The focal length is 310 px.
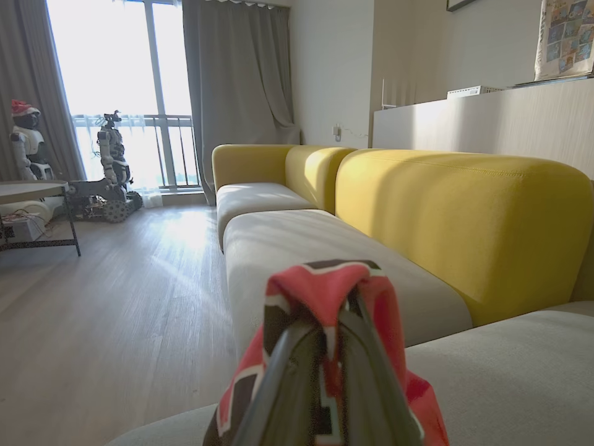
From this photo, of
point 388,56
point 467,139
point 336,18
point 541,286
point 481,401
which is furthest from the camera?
point 336,18

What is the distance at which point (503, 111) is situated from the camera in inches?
37.84

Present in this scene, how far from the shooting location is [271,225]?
1.311m

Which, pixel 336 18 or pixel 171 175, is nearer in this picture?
pixel 336 18

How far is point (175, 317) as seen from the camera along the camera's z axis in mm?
1338

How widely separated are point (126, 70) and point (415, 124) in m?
3.219

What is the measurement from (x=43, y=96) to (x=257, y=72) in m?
2.026

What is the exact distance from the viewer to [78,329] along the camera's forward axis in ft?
4.256

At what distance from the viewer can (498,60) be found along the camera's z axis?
1.301 m

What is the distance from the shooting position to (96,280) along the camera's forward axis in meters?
1.737

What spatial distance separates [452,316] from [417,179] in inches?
17.53

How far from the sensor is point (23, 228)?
233.8 cm

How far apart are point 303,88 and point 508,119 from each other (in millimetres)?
2544

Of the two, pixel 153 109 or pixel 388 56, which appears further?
pixel 153 109

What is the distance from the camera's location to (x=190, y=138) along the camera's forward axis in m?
3.700

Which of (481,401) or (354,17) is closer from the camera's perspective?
(481,401)

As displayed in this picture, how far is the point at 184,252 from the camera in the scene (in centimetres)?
209.6

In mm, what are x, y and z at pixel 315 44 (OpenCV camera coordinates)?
(171, -1598, 2751)

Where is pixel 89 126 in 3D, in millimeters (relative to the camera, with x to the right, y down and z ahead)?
(-2085, -971, 3284)

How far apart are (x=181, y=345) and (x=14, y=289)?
1150 mm

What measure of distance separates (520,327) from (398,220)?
529 mm

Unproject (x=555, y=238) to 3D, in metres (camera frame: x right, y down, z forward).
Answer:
(0.596, 0.037, 0.649)

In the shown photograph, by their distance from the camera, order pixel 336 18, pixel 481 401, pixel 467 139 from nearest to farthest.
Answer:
pixel 481 401 < pixel 467 139 < pixel 336 18
